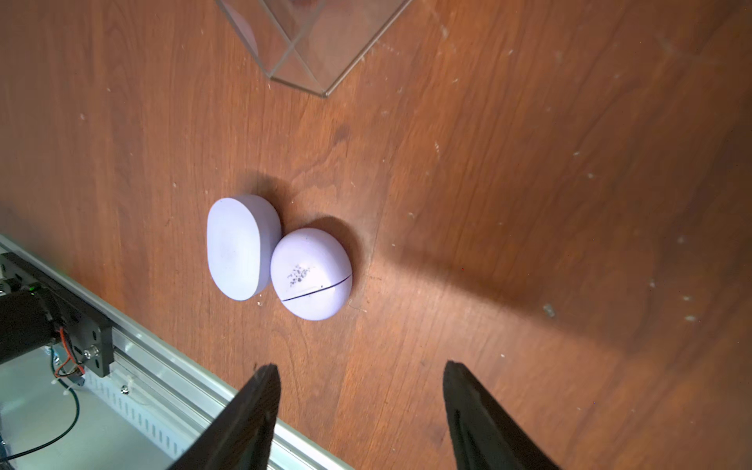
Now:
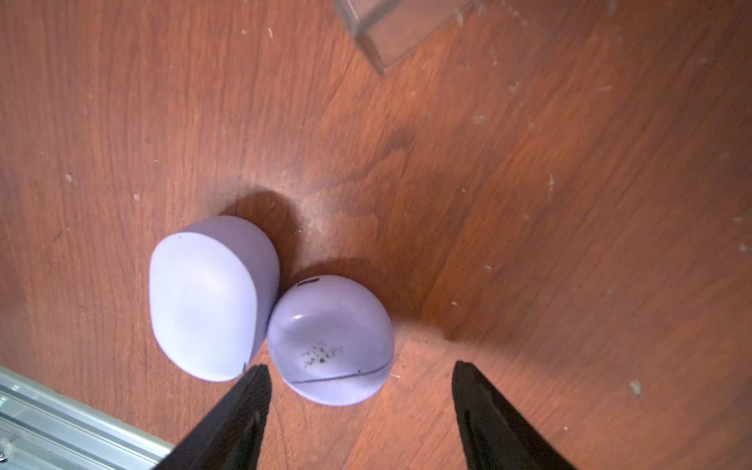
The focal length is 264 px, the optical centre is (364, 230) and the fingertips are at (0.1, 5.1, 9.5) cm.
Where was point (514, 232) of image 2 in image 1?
[421, 185]
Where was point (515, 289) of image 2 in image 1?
[432, 228]
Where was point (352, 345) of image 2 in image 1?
[317, 269]
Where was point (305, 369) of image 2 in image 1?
[290, 288]
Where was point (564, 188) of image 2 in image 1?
[446, 149]
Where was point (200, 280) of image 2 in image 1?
[230, 227]
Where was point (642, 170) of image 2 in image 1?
[494, 129]
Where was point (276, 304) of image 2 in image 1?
[275, 247]
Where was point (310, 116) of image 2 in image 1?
[292, 128]
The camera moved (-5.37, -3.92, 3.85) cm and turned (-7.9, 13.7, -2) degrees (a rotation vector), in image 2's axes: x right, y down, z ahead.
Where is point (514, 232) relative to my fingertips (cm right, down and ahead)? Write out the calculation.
Same point in image 1: (421, 185)
Lens distortion: small
Without the rotation = (421, 185) rotated by (7.9, -13.7, 2) degrees = (360, 149)
Shift in x = 360 - 514 = -154 px
Pixels from centre = 360 - 364 = -4 px
Depth = (focal length · move right - pixels from centre · move ahead) / shift = (264 · (-5.37) - (-4) · 3.85) / (-154) = (-1417.68 - (-15.4)) / (-154) = -1402.28 / (-154) = 9.1 cm
Right of the camera = (x - centre x) · depth / focal length = (514 - 364) · 9.1 / 264 = 5.2 cm
Down from the camera = (y - centre y) · depth / focal length = (232 - 230) · 9.1 / 264 = 0.1 cm
From the fingertips = (right, down, depth) - fingertips = (5.2, 0.1, 9.1) - (0.1, 5.1, 9.5) = (5.1, -5.0, -0.4) cm
Is that point where the fingertips would close? no
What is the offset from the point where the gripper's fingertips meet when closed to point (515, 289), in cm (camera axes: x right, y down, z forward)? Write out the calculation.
Same point in image 1: (432, 228)
Lens distortion: small
Without the rotation = (432, 228) rotated by (7.9, -13.7, 2) degrees = (368, 193)
Shift in x = 368 - 515 = -147 px
Pixels from centre = 368 - 364 = 4 px
Depth = (focal length · move right - pixels from centre · move ahead) / shift = (264 · (-5.37) - 4 · 3.85) / (-147) = (-1417.68 - 15.4) / (-147) = -1433.08 / (-147) = 9.7 cm
Right of the camera ≈ 5.5 cm
Down from the camera ≈ 2.0 cm
From the fingertips = (right, down, depth) - fingertips = (5.5, 2.0, 9.7) - (0.1, 5.1, 9.5) = (5.4, -3.1, 0.2) cm
Is that point where the fingertips would close? no
